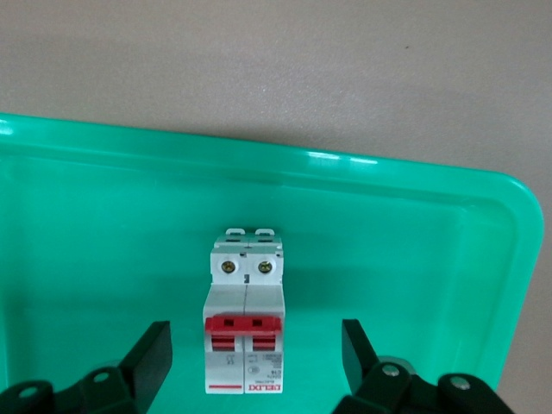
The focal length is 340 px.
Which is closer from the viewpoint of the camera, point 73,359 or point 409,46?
point 409,46

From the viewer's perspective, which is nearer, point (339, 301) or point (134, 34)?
point (134, 34)

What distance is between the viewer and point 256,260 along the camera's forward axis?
0.160m

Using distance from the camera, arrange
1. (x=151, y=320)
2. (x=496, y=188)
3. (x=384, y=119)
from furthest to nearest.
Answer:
1. (x=151, y=320)
2. (x=384, y=119)
3. (x=496, y=188)

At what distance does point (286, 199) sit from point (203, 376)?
5.20 inches

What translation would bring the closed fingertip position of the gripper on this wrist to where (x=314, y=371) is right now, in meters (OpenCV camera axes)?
(0.035, 0.050, 0.060)

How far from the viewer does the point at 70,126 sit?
0.159 metres

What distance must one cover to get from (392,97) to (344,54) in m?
0.036

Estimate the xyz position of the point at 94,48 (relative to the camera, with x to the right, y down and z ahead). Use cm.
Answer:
(-9.7, -8.4, 17.5)

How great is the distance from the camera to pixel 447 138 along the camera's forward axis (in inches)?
7.58

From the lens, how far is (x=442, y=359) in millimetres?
216

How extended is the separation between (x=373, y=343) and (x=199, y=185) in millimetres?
151

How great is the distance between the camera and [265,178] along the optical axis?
188 millimetres

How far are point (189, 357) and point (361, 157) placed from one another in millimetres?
167

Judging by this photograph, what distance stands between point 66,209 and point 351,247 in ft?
0.558

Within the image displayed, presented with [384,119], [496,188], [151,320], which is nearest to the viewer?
[496,188]

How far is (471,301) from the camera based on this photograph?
0.652 ft

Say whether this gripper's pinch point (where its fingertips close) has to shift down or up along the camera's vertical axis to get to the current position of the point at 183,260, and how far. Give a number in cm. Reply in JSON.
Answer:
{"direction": "up", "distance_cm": 2.8}

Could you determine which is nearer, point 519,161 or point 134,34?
point 134,34

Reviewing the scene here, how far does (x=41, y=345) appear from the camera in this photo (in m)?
0.213

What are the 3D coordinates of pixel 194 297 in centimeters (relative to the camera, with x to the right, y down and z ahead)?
(-5.2, 5.6, 20.9)

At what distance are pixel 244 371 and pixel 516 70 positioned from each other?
0.702 feet

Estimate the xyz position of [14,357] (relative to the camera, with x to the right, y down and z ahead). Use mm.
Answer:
(-171, 96, 214)

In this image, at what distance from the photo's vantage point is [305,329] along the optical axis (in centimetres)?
21.6

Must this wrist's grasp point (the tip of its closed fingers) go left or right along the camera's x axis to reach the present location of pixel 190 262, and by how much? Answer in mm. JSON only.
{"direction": "left", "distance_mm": 43}

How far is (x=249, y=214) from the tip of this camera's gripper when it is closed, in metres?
0.066

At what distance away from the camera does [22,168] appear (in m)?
0.187
